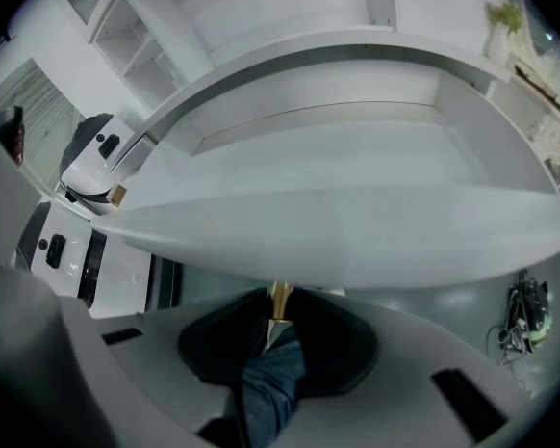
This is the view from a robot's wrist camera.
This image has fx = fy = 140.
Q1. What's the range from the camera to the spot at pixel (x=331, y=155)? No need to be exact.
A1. About 0.17 m.

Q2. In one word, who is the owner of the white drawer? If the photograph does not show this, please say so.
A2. Unknown

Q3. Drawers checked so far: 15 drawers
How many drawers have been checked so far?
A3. 15 drawers

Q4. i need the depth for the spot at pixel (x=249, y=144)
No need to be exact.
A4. About 0.23 m.

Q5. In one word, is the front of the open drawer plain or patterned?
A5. Plain

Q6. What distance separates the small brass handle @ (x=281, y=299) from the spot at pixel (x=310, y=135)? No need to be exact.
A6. About 0.22 m.

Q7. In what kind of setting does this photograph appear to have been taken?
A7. It appears to be an indoor room with white furniture.

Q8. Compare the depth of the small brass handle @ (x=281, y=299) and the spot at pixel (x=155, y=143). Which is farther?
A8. The spot at pixel (x=155, y=143).

